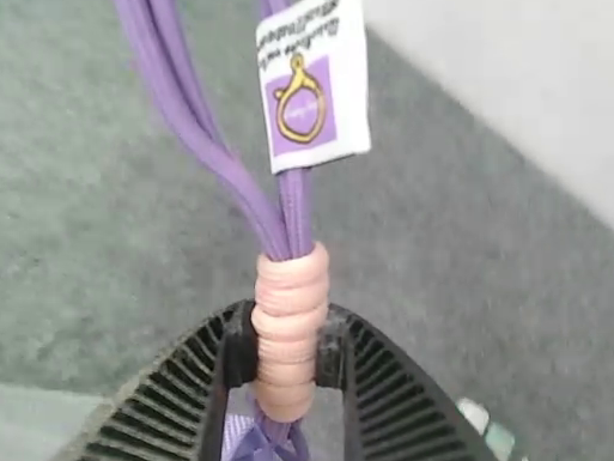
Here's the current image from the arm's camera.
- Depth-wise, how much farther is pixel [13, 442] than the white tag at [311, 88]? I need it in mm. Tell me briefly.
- by 203 mm
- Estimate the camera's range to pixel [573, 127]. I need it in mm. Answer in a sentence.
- Its depth is about 430 mm.
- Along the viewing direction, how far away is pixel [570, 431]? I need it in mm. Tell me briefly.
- 363 mm.
